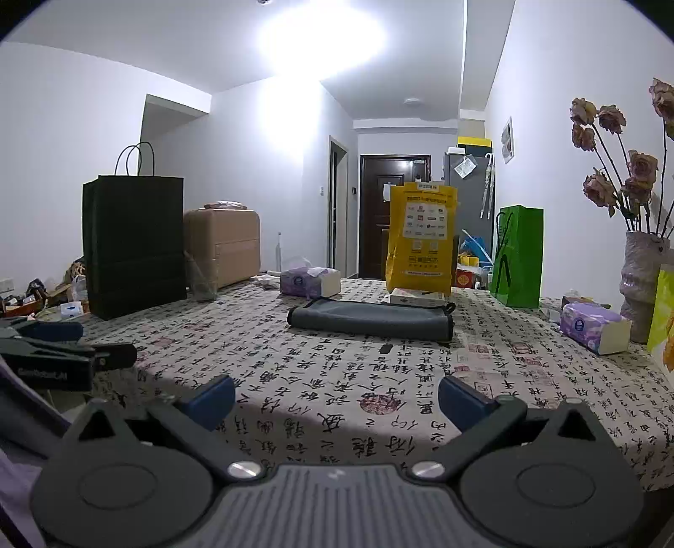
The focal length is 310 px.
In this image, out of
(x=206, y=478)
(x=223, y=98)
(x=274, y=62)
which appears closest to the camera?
(x=206, y=478)

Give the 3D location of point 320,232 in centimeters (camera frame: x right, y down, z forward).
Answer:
(-22.2, -86.6, 378.1)

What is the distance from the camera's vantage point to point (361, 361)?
1.435 feet

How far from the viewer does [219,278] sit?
84.5 centimetres

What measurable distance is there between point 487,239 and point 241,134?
9.923ft

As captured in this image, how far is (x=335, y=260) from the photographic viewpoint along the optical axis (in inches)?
177.90

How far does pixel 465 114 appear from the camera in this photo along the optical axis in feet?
10.841

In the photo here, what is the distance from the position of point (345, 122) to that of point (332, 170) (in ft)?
2.958

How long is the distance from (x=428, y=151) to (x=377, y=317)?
191.45 inches

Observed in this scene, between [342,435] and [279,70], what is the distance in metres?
3.803

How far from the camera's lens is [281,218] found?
3.239 metres

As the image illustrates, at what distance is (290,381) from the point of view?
0.376 m

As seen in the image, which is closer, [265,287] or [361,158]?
[265,287]

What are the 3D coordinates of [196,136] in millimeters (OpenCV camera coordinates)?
(-1824, -2142, 3318)

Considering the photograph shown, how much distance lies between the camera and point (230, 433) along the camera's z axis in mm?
330

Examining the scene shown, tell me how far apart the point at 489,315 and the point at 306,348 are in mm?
431

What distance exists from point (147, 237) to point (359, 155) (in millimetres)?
4943

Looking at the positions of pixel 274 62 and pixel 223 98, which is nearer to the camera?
pixel 274 62

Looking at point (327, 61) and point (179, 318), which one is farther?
point (327, 61)

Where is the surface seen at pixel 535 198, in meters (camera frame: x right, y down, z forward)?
(1.205, -0.642, 1.568)

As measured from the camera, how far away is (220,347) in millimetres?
471

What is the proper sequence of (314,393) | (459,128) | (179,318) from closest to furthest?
(314,393) < (179,318) < (459,128)

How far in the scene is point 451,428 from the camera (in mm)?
276
